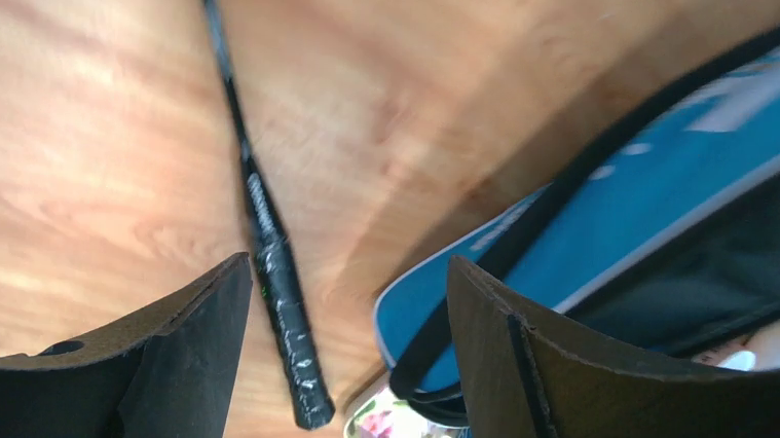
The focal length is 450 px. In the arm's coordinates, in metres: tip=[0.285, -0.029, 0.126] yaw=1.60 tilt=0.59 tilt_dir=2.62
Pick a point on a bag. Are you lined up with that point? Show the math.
Bag: pixel (642, 240)
Going straight down, the gripper lands at: (279, 160)
Error right in the picture ≈ 0.152 m
Error up in the picture ≈ -0.019 m
Picture right, in the arm's axes = (cos(yaw), sin(yaw)) = (cos(1.60), sin(1.60)) = (-0.029, 1.000)
Picture up, in the arm's axes = (-sin(yaw), cos(yaw)) = (-1.000, -0.029)
Move = error right × picture right + error up × picture up = 0.152 × (-0.029, 1.000) + (-0.019) × (-1.000, -0.029) = (0.015, 0.153) m
New position = tip + move = (0.285, -0.029) + (0.015, 0.153) = (0.300, 0.124) m
Distance to move = √(0.015² + 0.153²) = 0.154 m
Lined up (within 0.02 m)? 0.154 ≥ 0.02, so no
